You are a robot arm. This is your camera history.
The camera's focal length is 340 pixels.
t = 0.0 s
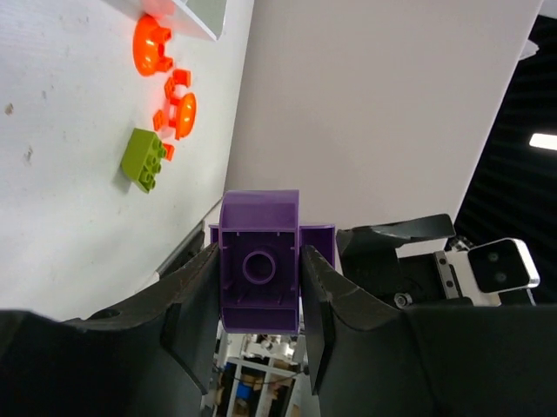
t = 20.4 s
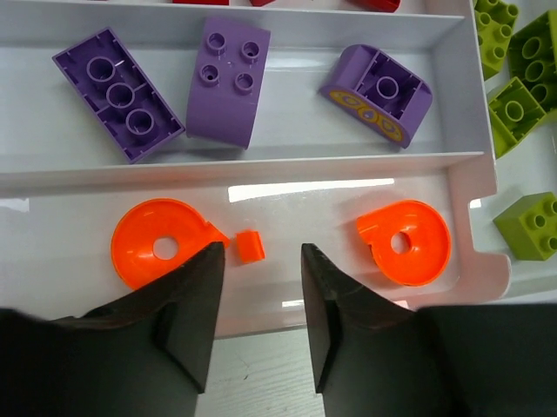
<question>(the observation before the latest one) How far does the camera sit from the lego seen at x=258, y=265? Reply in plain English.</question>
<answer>I'd estimate 14.2 cm.</answer>
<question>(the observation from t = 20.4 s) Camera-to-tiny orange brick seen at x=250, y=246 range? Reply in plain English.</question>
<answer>17.6 cm.</answer>
